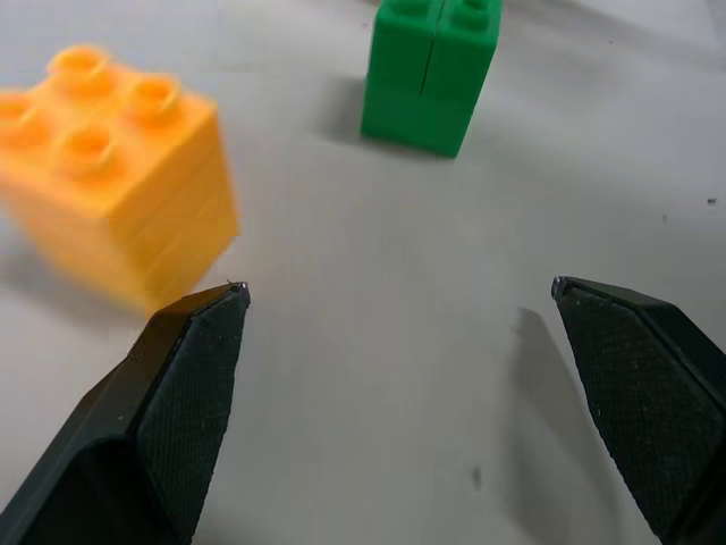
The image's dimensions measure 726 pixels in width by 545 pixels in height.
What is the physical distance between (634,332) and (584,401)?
32mm

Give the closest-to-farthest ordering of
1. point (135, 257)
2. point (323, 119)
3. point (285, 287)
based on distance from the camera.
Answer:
point (135, 257)
point (285, 287)
point (323, 119)

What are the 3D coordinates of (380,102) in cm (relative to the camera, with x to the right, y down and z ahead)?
(0.5, -4.9, 12.8)

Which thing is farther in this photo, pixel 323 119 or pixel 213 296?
pixel 323 119

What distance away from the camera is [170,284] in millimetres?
95

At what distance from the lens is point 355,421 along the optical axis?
91 mm

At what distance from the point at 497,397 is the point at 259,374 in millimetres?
52

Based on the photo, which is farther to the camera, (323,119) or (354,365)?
(323,119)

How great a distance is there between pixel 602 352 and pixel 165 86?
0.314 ft

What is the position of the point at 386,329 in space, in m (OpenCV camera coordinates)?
(0.005, 0.013, 0.103)

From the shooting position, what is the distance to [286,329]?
0.101 meters

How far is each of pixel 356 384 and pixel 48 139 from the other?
0.241 ft

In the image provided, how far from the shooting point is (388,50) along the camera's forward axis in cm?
11.6

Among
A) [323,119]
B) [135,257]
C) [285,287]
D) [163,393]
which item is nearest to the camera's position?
[163,393]

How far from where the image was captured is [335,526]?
0.267 feet

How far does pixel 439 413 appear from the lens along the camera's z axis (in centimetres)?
9.4

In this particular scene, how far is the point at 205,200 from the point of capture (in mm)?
93

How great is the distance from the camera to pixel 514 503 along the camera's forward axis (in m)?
0.086

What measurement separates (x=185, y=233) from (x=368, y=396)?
51mm

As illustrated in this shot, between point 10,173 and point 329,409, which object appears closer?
point 10,173

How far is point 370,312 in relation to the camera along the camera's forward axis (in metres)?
0.105

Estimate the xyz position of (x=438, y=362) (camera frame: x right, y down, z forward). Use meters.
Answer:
(0.017, 0.020, 0.100)

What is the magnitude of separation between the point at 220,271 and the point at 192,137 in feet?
0.115
